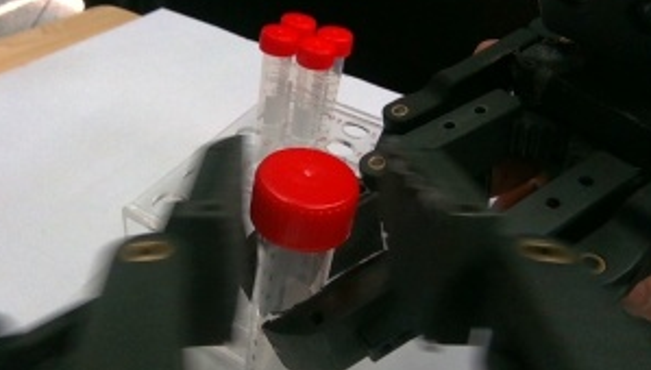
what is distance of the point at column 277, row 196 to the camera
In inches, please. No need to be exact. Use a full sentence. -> From the lens, the point at column 277, row 196 is about 4 in away.
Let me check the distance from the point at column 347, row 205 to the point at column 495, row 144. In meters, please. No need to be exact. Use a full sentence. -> The segment joining the point at column 347, row 205 and the point at column 495, row 144 has a length of 0.07 m.
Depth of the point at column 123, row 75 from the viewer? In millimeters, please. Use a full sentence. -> The point at column 123, row 75 has a depth from the camera of 428 mm.
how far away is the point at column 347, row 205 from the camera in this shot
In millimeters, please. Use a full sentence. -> Seen from the camera, the point at column 347, row 205 lies at a depth of 98 mm.
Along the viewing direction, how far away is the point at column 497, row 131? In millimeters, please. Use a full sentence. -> The z-distance from the camera to the point at column 497, row 131 is 149 mm.
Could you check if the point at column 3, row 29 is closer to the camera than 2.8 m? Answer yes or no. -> Yes.
